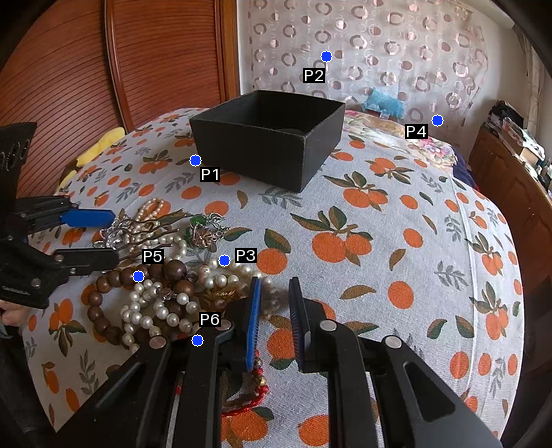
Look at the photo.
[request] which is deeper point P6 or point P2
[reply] Point P2.
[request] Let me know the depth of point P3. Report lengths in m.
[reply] 0.133 metres.
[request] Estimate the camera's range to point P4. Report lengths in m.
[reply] 1.291 metres.
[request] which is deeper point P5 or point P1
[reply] Point P1.
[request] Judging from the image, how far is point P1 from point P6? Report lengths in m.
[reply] 0.219 metres.
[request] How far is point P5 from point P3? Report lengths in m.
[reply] 0.064 metres.
